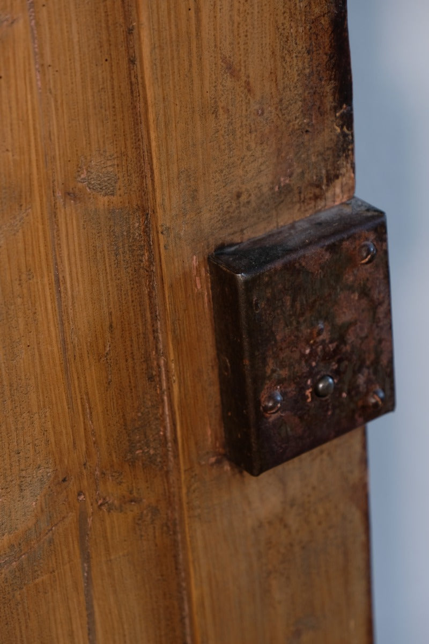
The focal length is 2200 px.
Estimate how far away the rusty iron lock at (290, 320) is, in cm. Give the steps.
Edge pixels: (356, 199), (254, 476)
True size ≈ 14.7 cm
Apparent size = √((356 - 254)² + (476 - 199)²) = 295 px
Distance = focal length × true size / apparent size = 2200 × 14.7 / 295 = 109.6 cm
